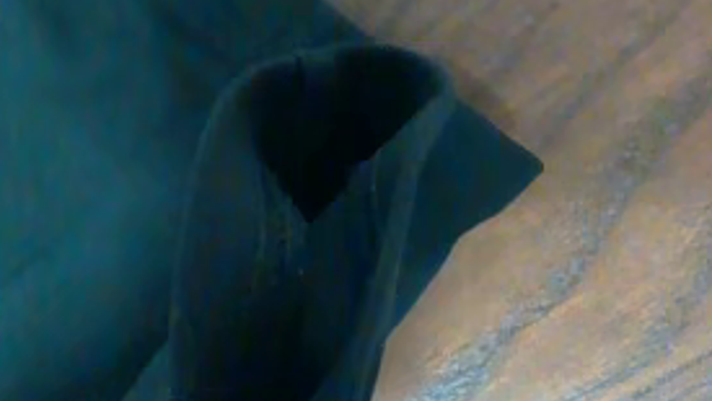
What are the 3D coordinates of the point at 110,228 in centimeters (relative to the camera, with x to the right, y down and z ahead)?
(-5.8, 0.7, 19.2)

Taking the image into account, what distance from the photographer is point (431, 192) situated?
179mm

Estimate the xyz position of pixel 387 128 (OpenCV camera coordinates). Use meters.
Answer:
(0.006, -0.015, 0.179)

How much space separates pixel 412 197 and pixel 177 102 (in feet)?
0.194

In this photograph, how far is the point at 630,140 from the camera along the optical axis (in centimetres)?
17.8

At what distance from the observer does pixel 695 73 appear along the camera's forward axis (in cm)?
17.7

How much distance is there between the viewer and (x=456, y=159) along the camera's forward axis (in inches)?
7.06

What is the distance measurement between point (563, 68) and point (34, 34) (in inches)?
4.80

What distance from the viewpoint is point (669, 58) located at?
178 mm

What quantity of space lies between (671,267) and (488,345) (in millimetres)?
39

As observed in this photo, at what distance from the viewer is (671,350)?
175 mm

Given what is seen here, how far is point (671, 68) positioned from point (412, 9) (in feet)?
0.174

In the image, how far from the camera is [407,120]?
17.9cm

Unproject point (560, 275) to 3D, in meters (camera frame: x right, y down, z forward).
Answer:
(0.041, 0.016, 0.179)

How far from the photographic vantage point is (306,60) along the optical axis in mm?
180

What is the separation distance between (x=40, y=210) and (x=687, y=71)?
145 mm

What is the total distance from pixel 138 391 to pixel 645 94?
0.126 meters

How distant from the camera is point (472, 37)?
0.604 ft
